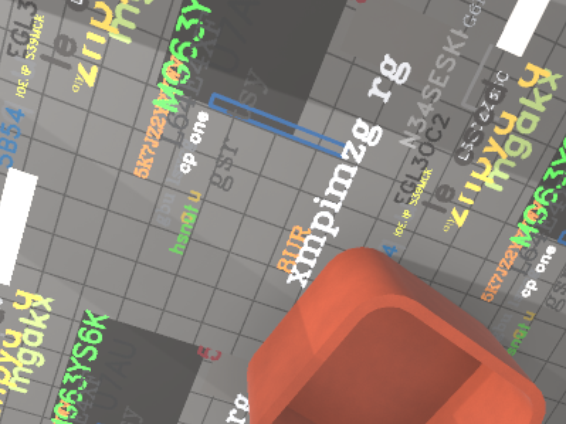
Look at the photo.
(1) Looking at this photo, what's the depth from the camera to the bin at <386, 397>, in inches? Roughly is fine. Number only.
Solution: 17
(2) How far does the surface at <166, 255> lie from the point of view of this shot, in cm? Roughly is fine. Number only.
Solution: 39
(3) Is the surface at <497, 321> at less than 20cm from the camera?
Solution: No
